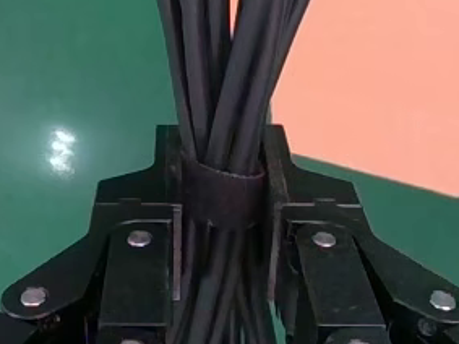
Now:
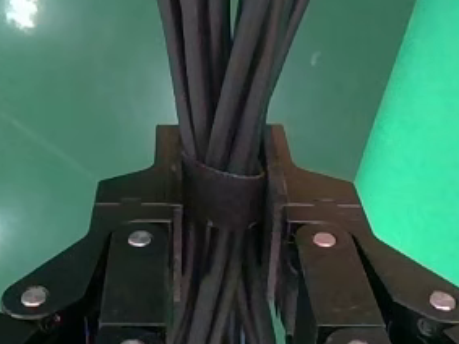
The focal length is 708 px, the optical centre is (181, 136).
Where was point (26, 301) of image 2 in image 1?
on the gripper
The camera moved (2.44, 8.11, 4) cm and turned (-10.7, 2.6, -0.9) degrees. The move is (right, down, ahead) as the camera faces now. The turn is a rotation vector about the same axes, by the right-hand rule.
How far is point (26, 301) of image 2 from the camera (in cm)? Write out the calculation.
Match in image 1: it moves with the camera, so can't triangulate
Estimated depth ≈ 10.8 cm
